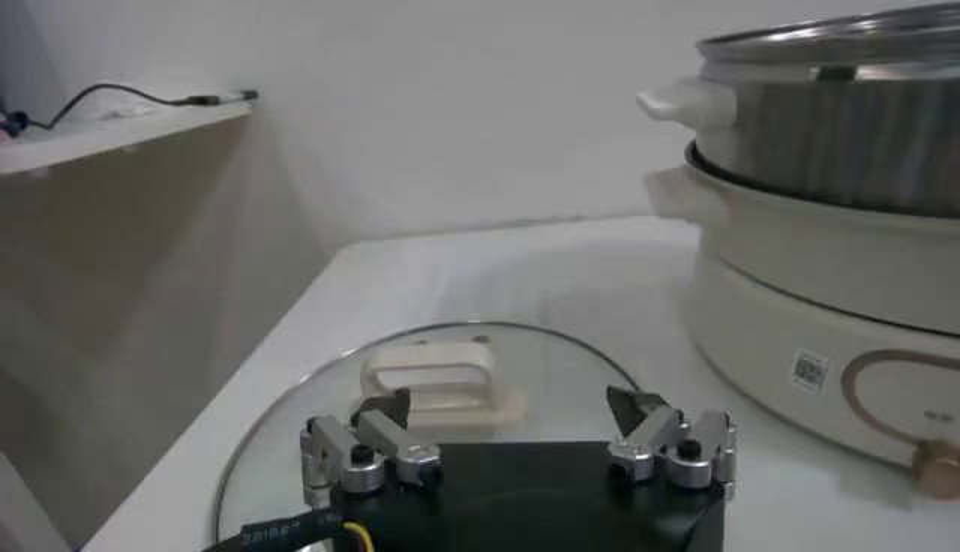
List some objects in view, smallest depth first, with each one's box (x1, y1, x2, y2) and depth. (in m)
- glass pot lid: [698, 3, 960, 66]; 0.185 m
- white electric steamer pot: [638, 4, 960, 498]; 0.232 m
- glass pot lid: [212, 321, 638, 540]; 0.367 m
- white wall shelf: [0, 102, 250, 177]; 0.376 m

